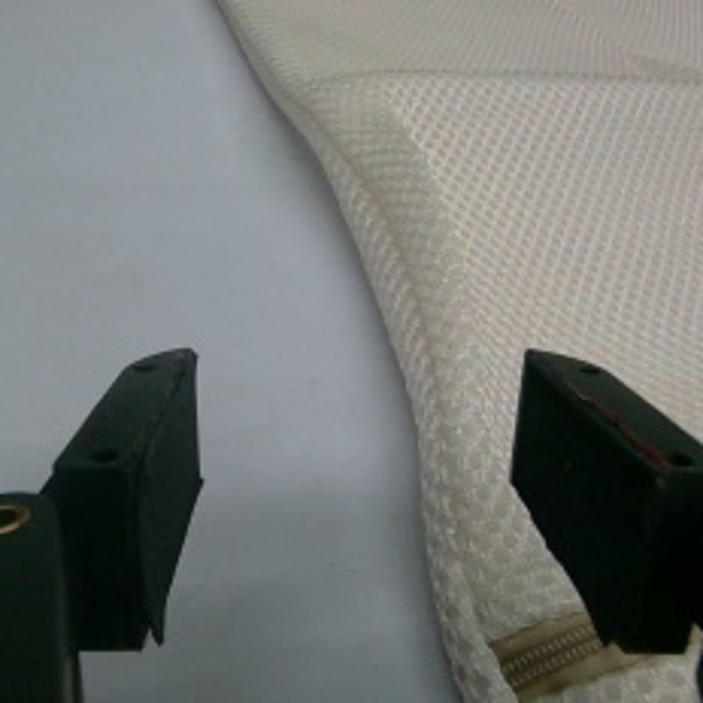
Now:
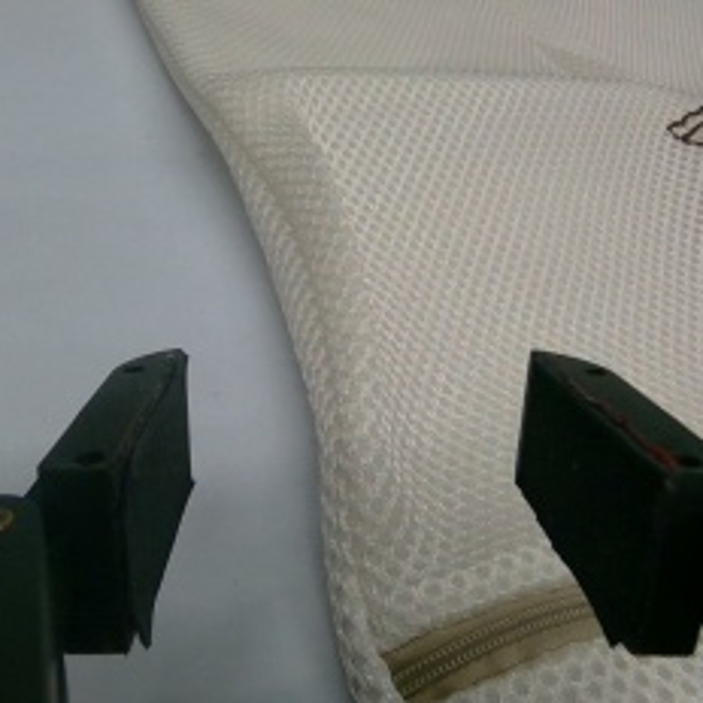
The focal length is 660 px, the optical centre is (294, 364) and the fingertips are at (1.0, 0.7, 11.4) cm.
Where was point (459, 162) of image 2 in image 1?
[555, 162]
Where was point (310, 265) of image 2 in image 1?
[407, 257]
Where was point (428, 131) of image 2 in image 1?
[524, 132]
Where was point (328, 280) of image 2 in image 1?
[427, 271]
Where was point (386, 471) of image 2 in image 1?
[491, 458]
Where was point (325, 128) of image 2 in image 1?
[420, 128]
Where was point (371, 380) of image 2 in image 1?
[474, 367]
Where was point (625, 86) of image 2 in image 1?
out of view
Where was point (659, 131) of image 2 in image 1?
out of view
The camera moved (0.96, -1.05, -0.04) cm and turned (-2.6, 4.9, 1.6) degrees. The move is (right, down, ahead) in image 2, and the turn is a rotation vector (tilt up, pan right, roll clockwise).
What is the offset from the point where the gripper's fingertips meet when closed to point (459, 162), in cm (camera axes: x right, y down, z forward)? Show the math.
Match in image 1: (555, 162)
Lens distortion: small
Without the rotation = (555, 162) rotated by (2.6, -4.9, -1.6) degrees = (489, 129)
Parallax in y = 129 − 162 = -33 px
Pixels from centre = 129 − 364 = -235 px
Depth = (focal length × move down − pixels from centre × move ahead) / parallax = (660 × (-1.05) − (-235) × (-0.04)) / (-33) = (-693 − 9.4) / (-33) = -702.4 / (-33) = 21.3 cm
Right of the camera = (x − centre x) × depth / focal length = (459 − 294) × 21.3 / 660 = 5.3 cm
Down from the camera = (y − centre y) × depth / focal length = (162 − 364) × 21.3 / 660 = -6.5 cm
Offset = (right, down, depth) − fingertips = (5.3, -6.5, 21.3) − (1.0, 0.7, 11.4) = (4.3, -7.2, 9.9) cm
Would closing now pinch that exact spot? no
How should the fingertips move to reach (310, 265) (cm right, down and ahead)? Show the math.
Match in image 1: (407, 257)
Lens distortion: small
Without the rotation = (407, 257) rotated by (2.6, -4.9, -1.6) degrees = (347, 225)
Parallax in y = 225 − 265 = -40 px
Pixels from centre = 225 − 364 = -139 px
Depth = (focal length × move down − pixels from centre × move ahead) / parallax = (660 × (-1.05) − (-139) × (-0.04)) / (-40) = (-693 − 5.56) / (-40) = -698.56 / (-40) = 17.5 cm
Right of the camera = (x − centre x) × depth / focal length = (310 − 294) × 17.5 / 660 = 0.4 cm
Down from the camera = (y − centre y) × depth / focal length = (265 − 364) × 17.5 / 660 = -2.6 cm
Offset = (right, down, depth) − fingertips = (0.4, -2.6, 17.5) − (1.0, 0.7, 11.4) = (-0.6, -3.3, 6.1) cm
Would closing now pinch that exact spot? no
